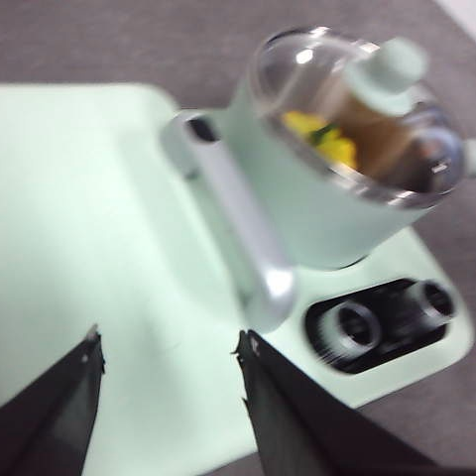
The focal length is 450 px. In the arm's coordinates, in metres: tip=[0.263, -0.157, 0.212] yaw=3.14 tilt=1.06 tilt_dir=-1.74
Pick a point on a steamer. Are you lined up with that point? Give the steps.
Steamer: pixel (314, 212)
Spot straight below the gripper: (113, 443)
Error right in the image ≈ 0.113 m
Error up in the image ≈ 0.137 m
Image right, in the arm's axes = (cos(yaw), sin(yaw)) = (cos(3.14), sin(3.14)) = (-1.000, 0.002)
Image up, in the arm's axes = (-sin(yaw), cos(yaw)) = (-0.002, -1.000)
Move = error right · image right + error up · image up = 0.113 · (-1.000, 0.002) + 0.137 · (-0.002, -1.000) = (-0.113, -0.137) m
New position = tip + move = (0.263, -0.157) + (-0.113, -0.137) = (0.150, -0.294) m
Length of the move = √((-0.113)² + (-0.137)²) = 0.178 m
Lined up (within 0.02 m)? 0.178 ≥ 0.02, so no
